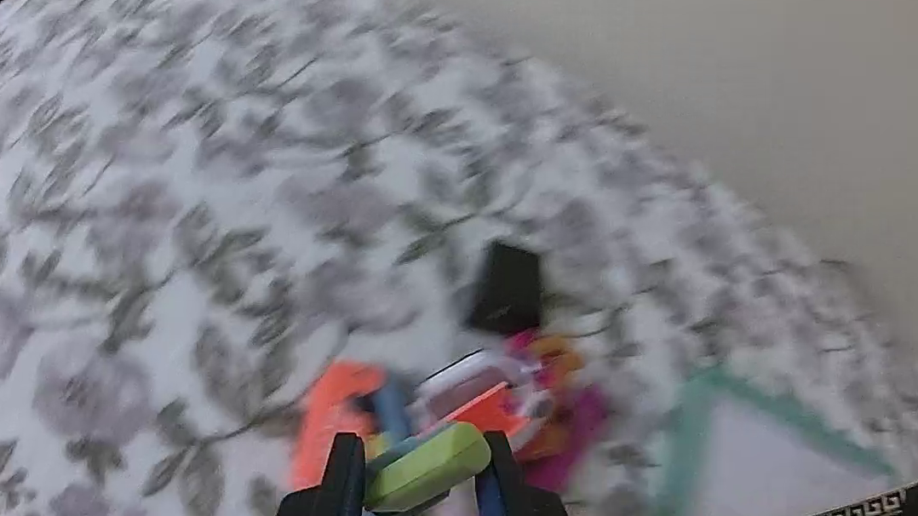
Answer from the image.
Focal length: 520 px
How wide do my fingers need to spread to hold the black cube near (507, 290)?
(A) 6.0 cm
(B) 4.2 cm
(B)
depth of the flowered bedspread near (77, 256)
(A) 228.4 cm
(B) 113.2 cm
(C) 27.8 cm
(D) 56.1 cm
(C)
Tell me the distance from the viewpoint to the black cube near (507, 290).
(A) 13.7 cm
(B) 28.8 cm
(B)
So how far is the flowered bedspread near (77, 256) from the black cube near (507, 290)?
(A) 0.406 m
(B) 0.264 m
(B)
